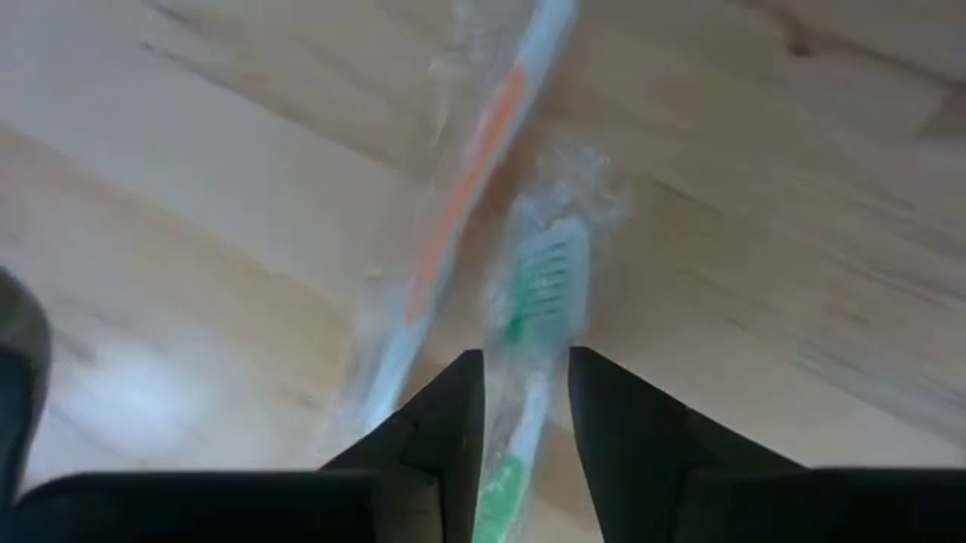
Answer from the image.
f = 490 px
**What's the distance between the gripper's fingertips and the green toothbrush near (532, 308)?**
The gap is 1.2 cm.

